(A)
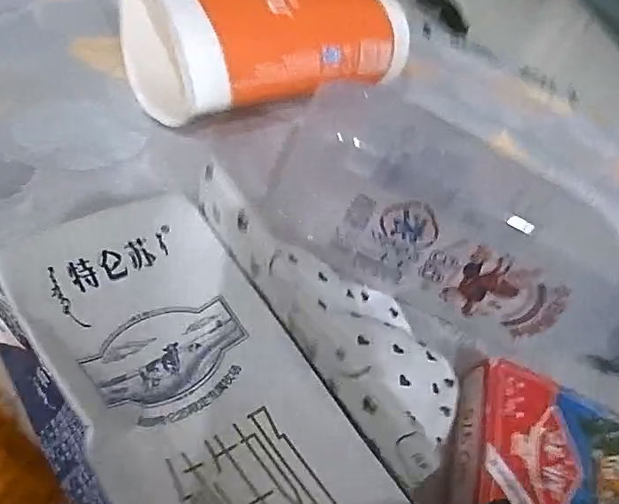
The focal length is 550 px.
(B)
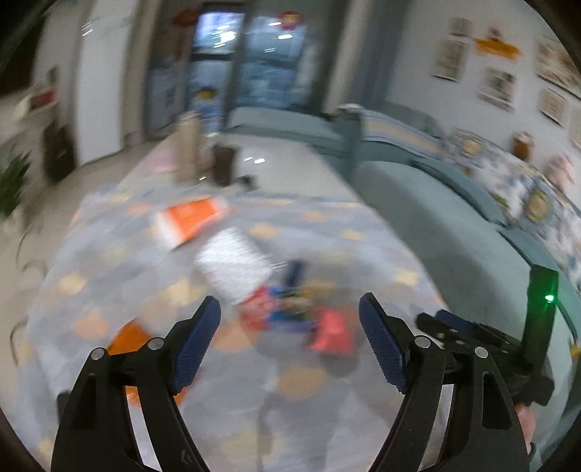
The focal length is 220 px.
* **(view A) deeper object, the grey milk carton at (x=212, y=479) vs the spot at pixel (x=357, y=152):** the spot at pixel (x=357, y=152)
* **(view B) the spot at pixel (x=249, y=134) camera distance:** 109.1 centimeters
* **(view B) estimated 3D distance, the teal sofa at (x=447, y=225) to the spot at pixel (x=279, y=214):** 59.5 centimeters
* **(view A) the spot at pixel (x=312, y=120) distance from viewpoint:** 15.6 centimeters
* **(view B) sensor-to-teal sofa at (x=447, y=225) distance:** 64.3 centimeters
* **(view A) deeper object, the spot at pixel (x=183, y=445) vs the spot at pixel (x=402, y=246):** the spot at pixel (x=402, y=246)
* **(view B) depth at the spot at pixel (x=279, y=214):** 47.2 centimeters
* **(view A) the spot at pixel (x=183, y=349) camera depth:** 11.2 centimeters
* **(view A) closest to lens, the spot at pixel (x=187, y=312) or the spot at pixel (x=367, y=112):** the spot at pixel (x=187, y=312)
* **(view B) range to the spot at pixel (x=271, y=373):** 21.5 centimeters
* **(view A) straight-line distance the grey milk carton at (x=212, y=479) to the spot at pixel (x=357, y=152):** 9.5 centimeters
